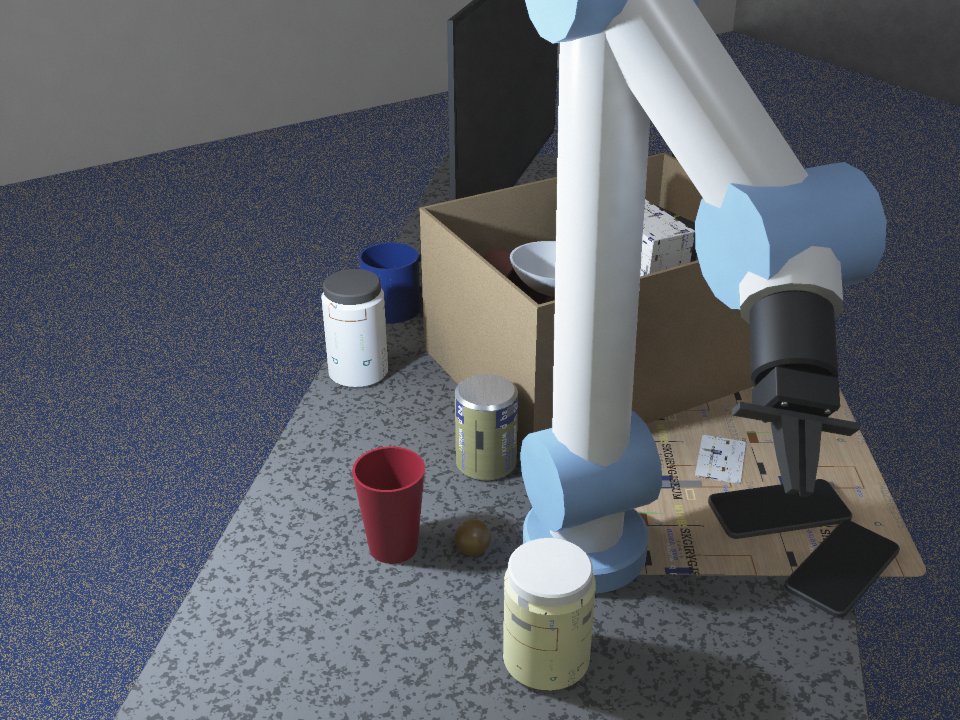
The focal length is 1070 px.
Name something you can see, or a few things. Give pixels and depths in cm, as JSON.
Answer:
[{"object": "ball", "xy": [472, 537], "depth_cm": 114.6}, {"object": "can", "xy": [486, 426], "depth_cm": 123.0}]

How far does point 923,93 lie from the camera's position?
4318 mm

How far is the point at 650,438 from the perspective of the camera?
1.08m

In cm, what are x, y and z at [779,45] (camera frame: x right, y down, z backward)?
(136.7, -143.6, -487.2)

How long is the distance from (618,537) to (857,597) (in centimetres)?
25.2

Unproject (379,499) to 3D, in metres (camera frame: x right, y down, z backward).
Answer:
(-0.103, 0.144, -1.098)

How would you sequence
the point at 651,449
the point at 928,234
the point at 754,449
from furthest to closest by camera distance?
the point at 928,234 > the point at 754,449 > the point at 651,449

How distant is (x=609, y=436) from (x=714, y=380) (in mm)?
399

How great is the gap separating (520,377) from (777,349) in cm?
50.5

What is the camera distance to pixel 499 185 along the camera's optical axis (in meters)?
1.71

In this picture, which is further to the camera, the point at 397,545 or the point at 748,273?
the point at 397,545

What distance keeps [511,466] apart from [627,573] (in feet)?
0.73

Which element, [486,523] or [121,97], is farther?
[121,97]

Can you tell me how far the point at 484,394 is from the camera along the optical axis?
4.063 ft

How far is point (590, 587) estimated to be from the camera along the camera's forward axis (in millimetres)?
977

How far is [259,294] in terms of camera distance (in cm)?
293.8

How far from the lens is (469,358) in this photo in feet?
4.57

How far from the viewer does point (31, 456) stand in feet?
7.65
